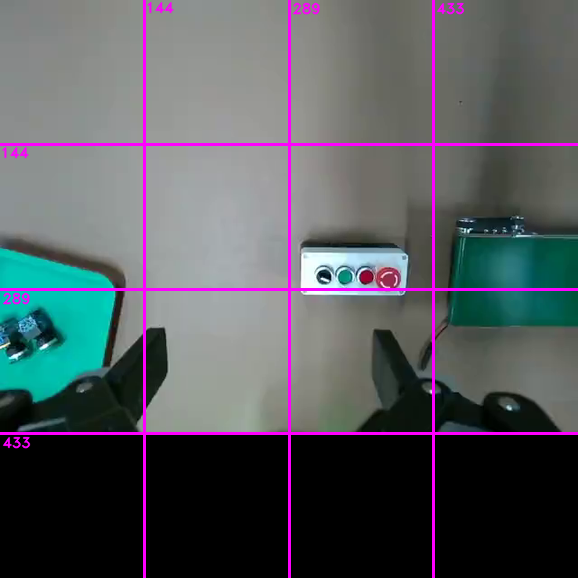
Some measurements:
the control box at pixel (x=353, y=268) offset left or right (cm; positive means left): -10.2
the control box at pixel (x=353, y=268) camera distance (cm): 55.8
